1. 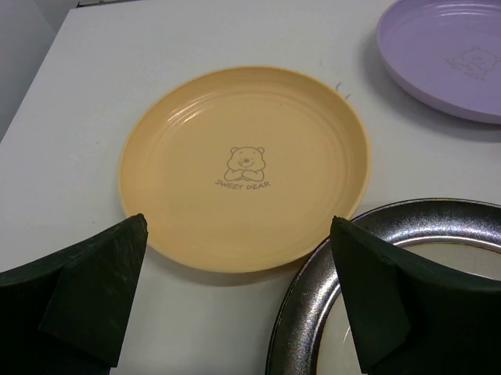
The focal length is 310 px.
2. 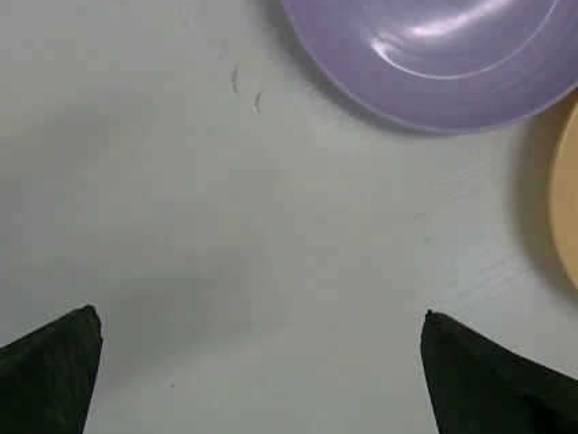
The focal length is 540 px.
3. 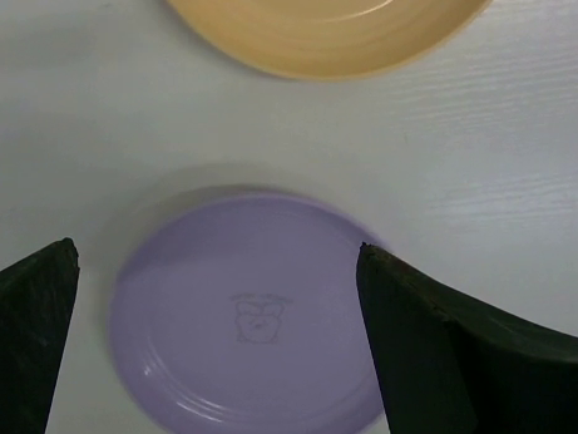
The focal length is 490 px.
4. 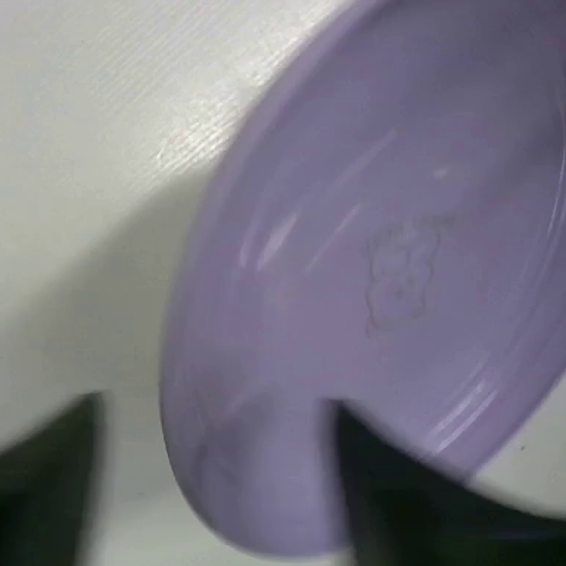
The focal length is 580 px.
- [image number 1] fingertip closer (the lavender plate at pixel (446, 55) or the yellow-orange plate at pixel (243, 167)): yellow-orange plate
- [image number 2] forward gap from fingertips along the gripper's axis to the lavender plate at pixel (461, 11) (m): 0.206
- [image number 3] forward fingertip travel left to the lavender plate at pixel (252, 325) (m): 0.064
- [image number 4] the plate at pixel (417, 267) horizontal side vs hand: right
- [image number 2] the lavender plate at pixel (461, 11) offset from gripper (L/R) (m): 0.103 to the right
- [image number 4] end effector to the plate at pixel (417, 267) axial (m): 0.060
